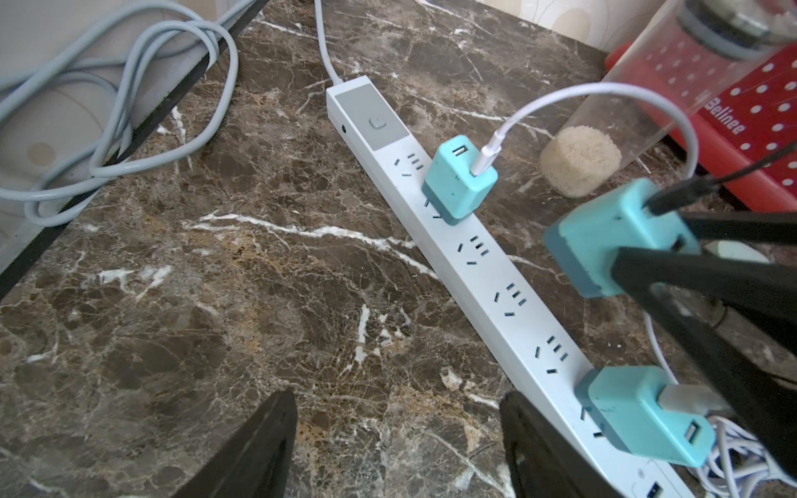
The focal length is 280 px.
Q: How far is the teal adapter @ column 618, row 393 displaced sideways from the gripper fingers?
[A] left 4.8 in
[B] right 4.8 in
A: [B] right 4.8 in
Q: How far forward of the tool tip is the teal adapter @ column 618, row 393, along the tool axis?
[A] 1.5 in
[B] 0.7 in
A: [A] 1.5 in
